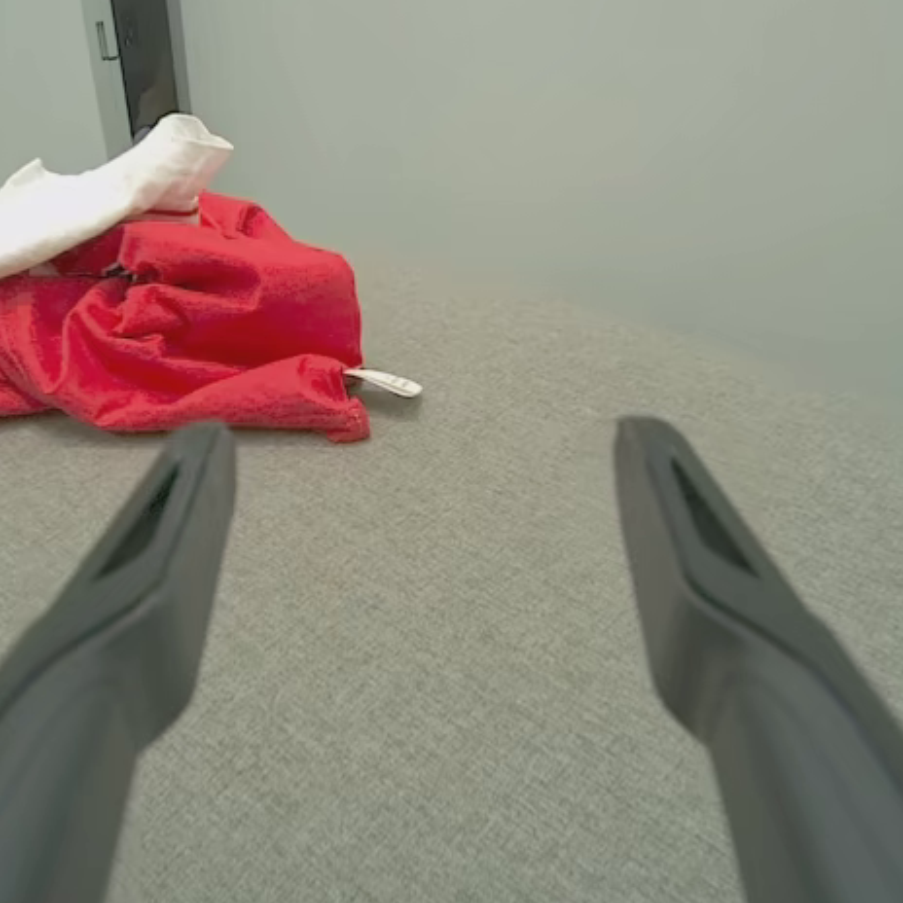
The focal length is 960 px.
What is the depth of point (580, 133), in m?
0.846
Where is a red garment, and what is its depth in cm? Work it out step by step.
Position in the image: (195, 320)
Opposite edges: (126, 431), (136, 223)
Size in pixels = √((136 − 126)² + (431 − 223)²) = 208 px
Real size ≈ 9.6 cm
Distance = focal length × real size ÷ size in pixels = 960 × 9.6 ÷ 208 = 44.3 cm
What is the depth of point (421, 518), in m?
0.356
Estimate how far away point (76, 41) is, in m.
0.923
